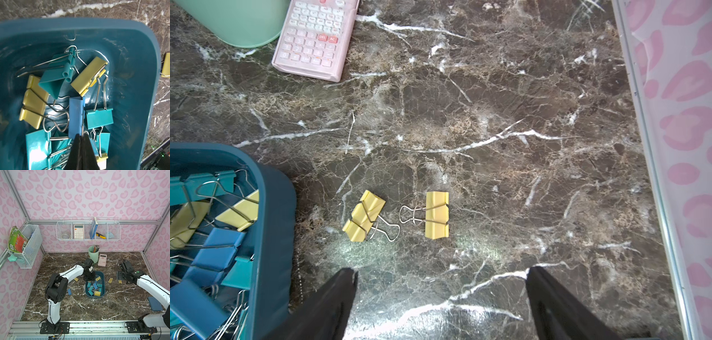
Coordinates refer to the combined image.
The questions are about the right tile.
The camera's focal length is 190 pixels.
Query: Check whether the end effector's approach axis comes within 2 centimetres of the squarer yellow clip at x=437, y=214. (Y/N)
Result: N.
Query: fingertips to the squarer yellow clip at x=437, y=214, forward component along the approach axis only?
Result: 11.3 centimetres.
Query: Determine whether the gripper is lined up with the tilted yellow clip at x=364, y=216 to a tolerance of 5 centimetres. (Y/N)
Result: N.
Query: How far ahead of your fingertips is the tilted yellow clip at x=364, y=216, counting only the way the gripper faces?
Result: 10.4 centimetres.
